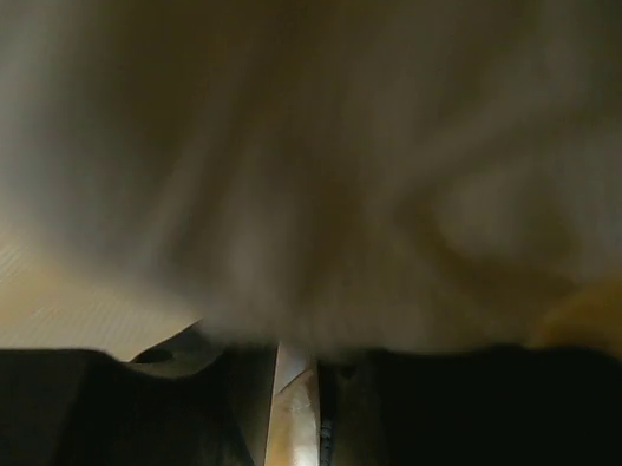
**Report the depth value at pixel column 526, row 122. A rough figure will do.**
3 in

**Report the depth value at the pillow at column 314, row 130. A rough figure will do.**
4 in

**Report the depth value at pixel column 532, row 33. A rough figure will do.**
3 in

